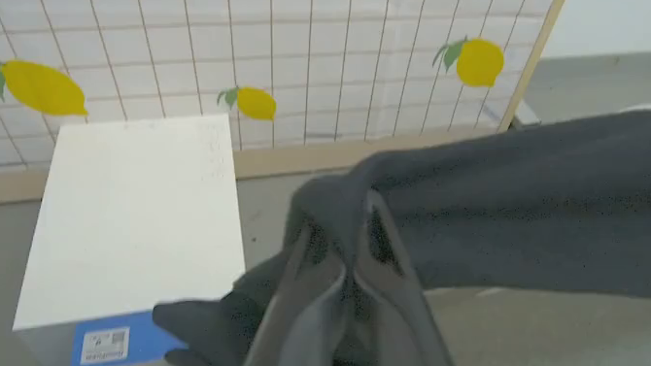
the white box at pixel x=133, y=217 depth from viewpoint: 54.9 centimetres
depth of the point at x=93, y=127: 64.0 centimetres
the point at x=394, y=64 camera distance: 67.9 centimetres
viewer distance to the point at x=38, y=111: 60.8 centimetres
